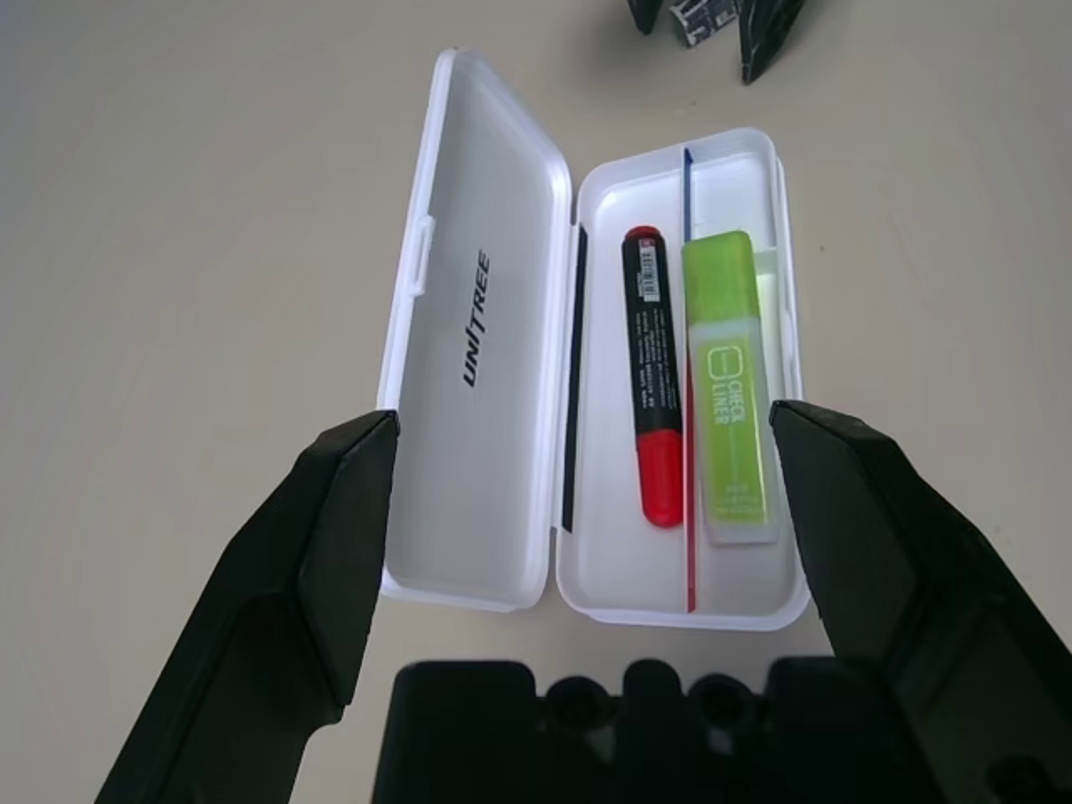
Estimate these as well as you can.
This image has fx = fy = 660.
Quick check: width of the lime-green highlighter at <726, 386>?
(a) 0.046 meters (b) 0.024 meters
b
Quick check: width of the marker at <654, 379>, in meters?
0.017 meters
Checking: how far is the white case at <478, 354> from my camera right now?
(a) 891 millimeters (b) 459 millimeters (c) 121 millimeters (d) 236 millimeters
d
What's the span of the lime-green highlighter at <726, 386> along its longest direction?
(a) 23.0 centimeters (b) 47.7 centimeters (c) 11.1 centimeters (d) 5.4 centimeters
c
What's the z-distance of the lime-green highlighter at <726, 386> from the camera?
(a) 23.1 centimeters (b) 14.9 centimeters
a
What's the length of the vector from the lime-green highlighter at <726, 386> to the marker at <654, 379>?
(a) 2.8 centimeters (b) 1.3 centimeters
a
